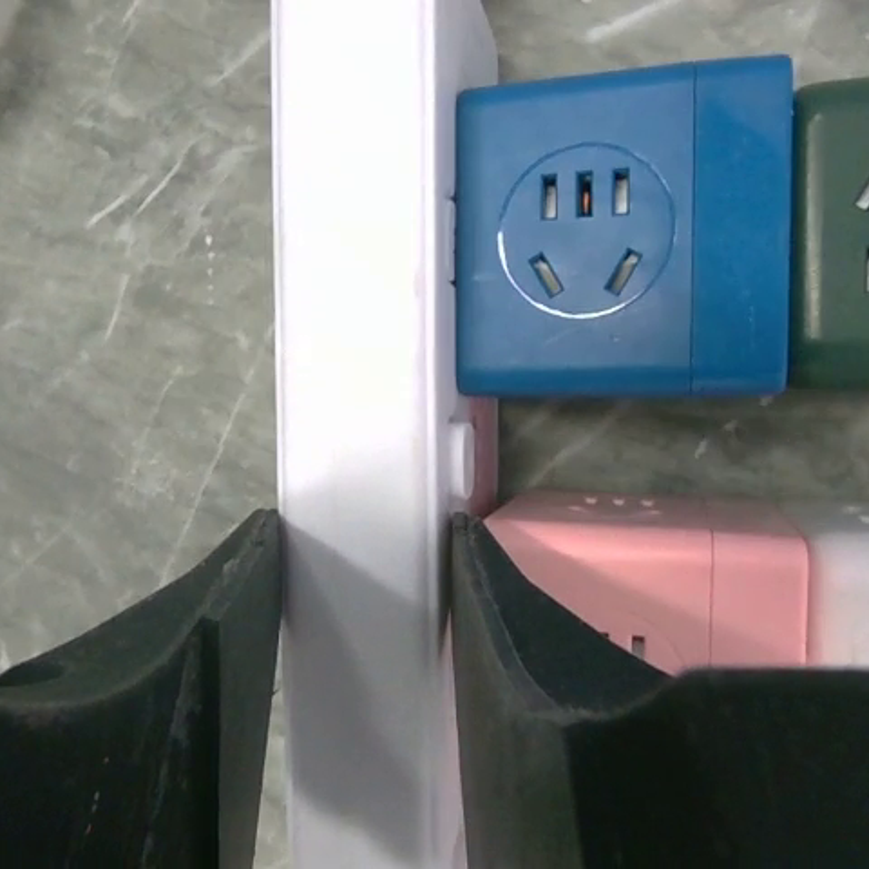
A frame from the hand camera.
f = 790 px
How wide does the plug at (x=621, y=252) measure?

5.7 cm.

